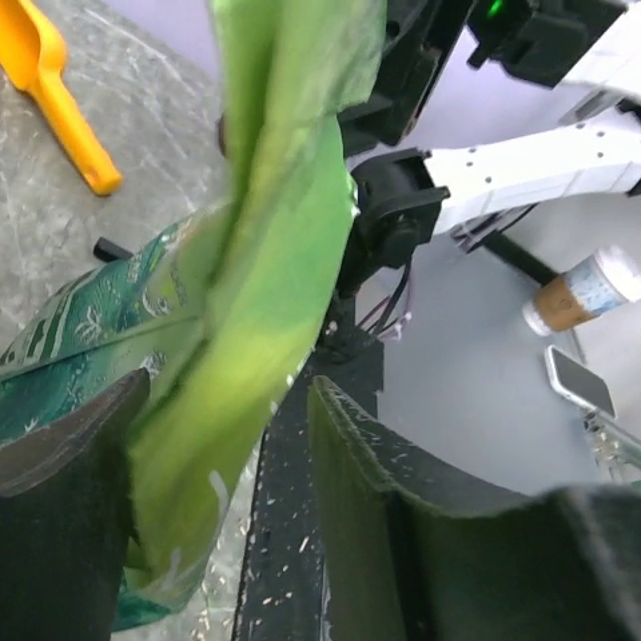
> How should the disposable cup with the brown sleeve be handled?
Hold it gently around the sleeve and keep it upright to avoid crushing or spilling it.
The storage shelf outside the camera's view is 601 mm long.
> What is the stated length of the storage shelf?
601 mm
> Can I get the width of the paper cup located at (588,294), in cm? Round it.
7
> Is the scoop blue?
No, it is yellow-orange.
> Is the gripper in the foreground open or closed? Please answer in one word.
Open
